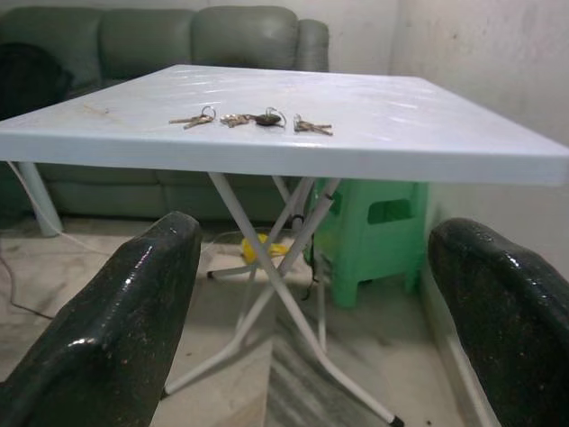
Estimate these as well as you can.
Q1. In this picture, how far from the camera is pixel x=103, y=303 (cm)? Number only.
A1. 6.1

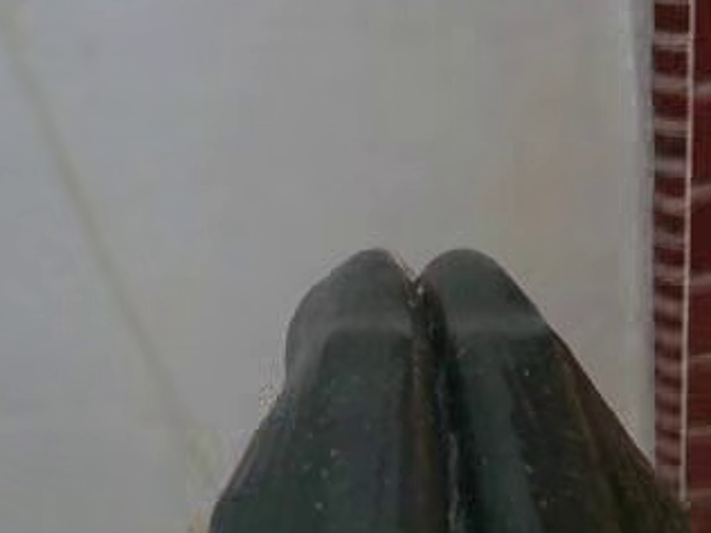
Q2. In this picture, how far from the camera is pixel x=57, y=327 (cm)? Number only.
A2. 56.9

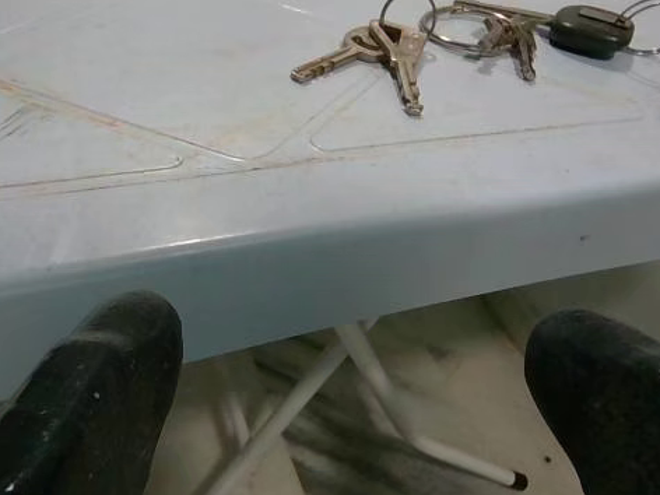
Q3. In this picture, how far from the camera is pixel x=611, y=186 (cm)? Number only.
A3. 18.3

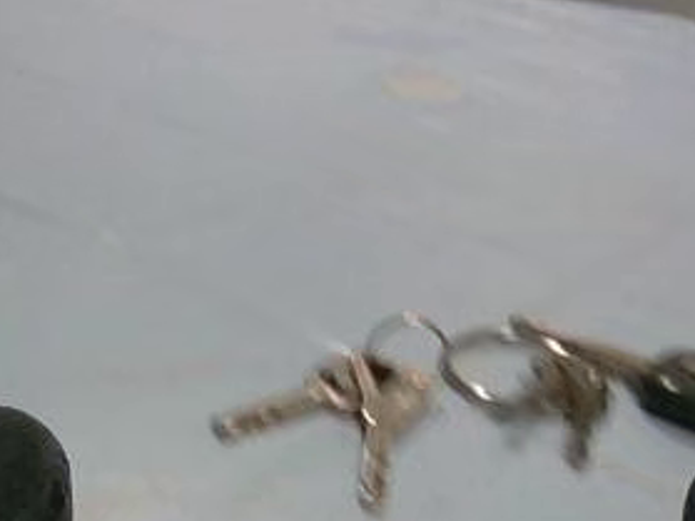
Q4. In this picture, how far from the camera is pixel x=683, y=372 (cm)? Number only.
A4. 28.7

